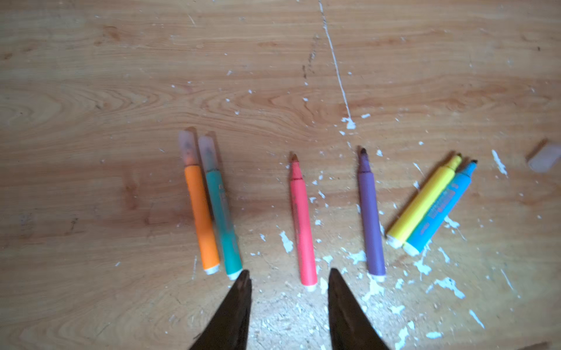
Could the fingertips reach the yellow pen near x=410, y=219 by traveling at most 400 millimetres in a straight line? Format: JSON -> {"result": true}
Which way along the image's horizontal axis does the purple pen near x=369, y=206 need to go to meet the green pen near x=232, y=260? Reply with left or right. Format: JSON -> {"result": "left"}
On the screen, to get to the purple pen near x=369, y=206, which vertical direction does the green pen near x=232, y=260 need to take? Format: JSON -> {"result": "up"}
To drag the green pen near x=232, y=260 across to the orange pen near x=193, y=174, does it go up or down in the image? Format: JSON -> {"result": "up"}
Which horizontal direction, as seen in the wrist camera image, should the blue pen near x=425, y=230 be moved so it's aligned with the gripper? Format: JSON -> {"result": "left"}
Compared with the orange pen near x=193, y=174, which side is the purple pen near x=369, y=206 on in the image, left or right? Format: JSON -> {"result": "right"}
Is the gripper's fingertip position past the blue pen near x=425, y=230 after moving 40 millimetres forward? Format: JSON -> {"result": false}
Hey, in this wrist-cam shot, is the blue pen near x=425, y=230 down or up from the orange pen near x=193, y=174? Format: JSON -> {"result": "down"}
